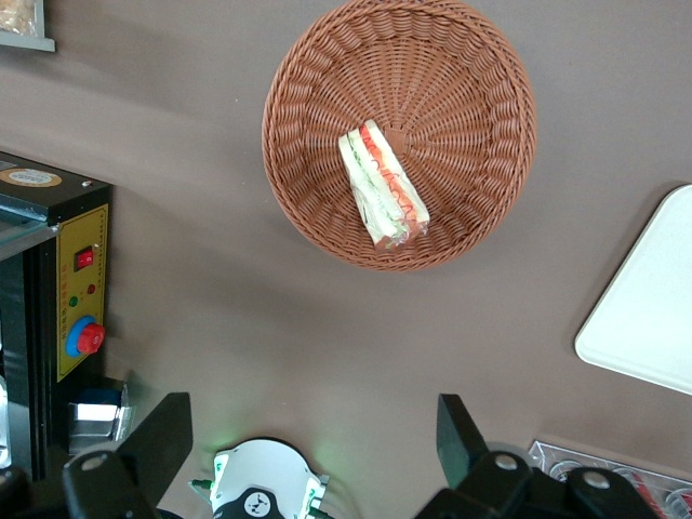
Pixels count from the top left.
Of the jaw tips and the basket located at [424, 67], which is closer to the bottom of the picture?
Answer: The jaw tips
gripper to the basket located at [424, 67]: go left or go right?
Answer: Right
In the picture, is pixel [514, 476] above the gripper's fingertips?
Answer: No
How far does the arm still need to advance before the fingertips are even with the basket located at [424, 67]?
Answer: 33.6 centimeters
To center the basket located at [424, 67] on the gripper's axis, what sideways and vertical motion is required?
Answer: Right 9.7 centimeters and up 21.7 centimeters
